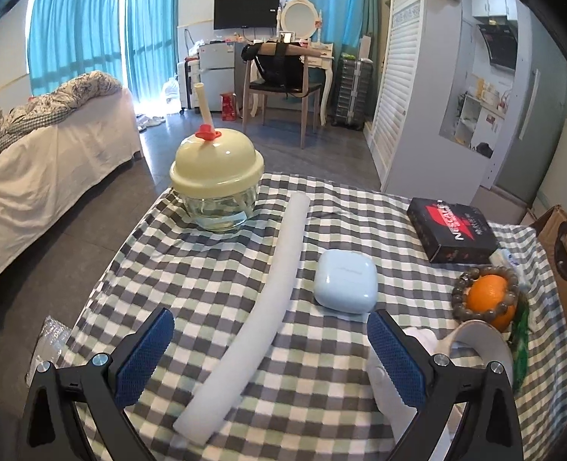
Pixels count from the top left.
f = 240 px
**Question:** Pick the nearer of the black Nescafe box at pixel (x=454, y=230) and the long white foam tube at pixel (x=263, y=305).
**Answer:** The long white foam tube.

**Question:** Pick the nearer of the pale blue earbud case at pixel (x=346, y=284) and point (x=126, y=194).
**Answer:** The pale blue earbud case at pixel (x=346, y=284).

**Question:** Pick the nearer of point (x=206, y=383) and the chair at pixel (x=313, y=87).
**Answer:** Point (x=206, y=383).

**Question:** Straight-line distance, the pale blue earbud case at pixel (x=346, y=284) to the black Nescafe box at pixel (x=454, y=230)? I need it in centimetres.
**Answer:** Roughly 15.2 centimetres.

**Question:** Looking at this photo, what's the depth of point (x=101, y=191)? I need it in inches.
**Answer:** Roughly 45.6 inches.

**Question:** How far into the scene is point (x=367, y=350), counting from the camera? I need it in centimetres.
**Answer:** Roughly 13.8 centimetres.

